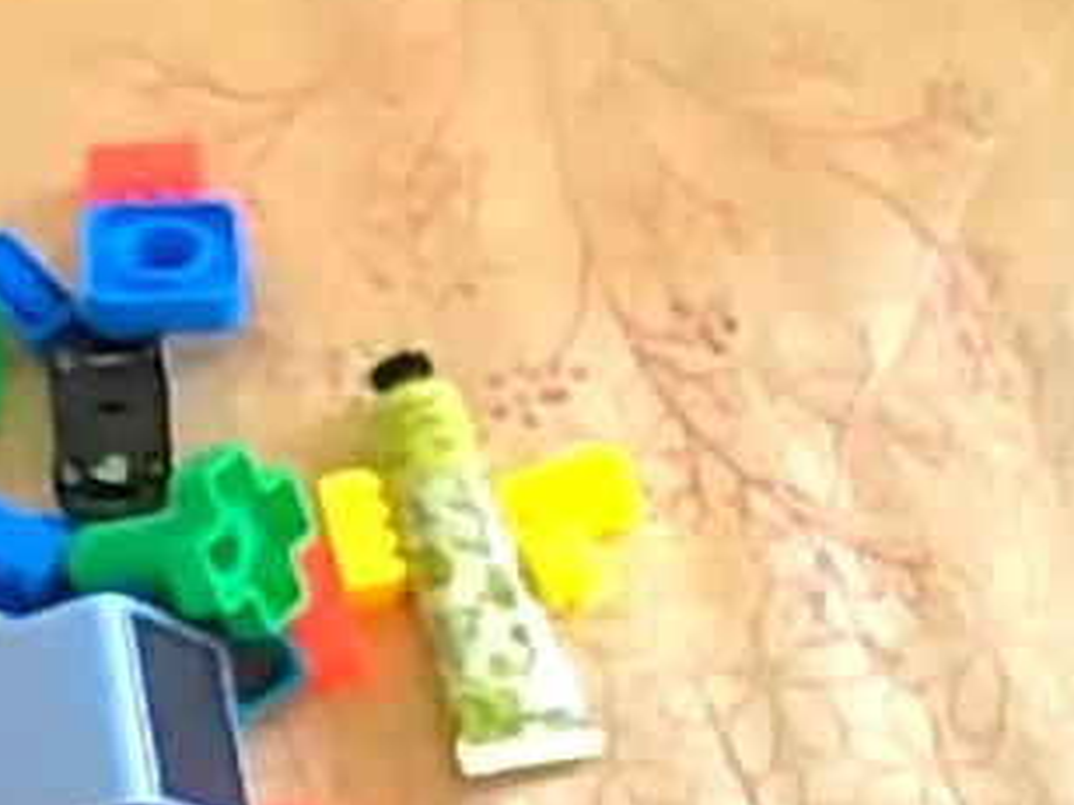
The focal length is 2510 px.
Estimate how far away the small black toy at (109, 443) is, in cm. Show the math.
Opposite edges: (109, 343), (109, 519)
Real span ≈ 4.5 cm
Span in the image = 519 - 343 = 176 px
Depth = focal length × real span / span in the image = 2510 × 4.5 / 176 = 64.2 cm
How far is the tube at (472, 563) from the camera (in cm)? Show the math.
Opposite edges: (372, 370), (540, 772)
Real span ≈ 10.9 cm
Span in the image = √((540 - 372)² + (772 - 370)²) = 436 px
Depth = focal length × real span / span in the image = 2510 × 10.9 / 436 = 62.8 cm
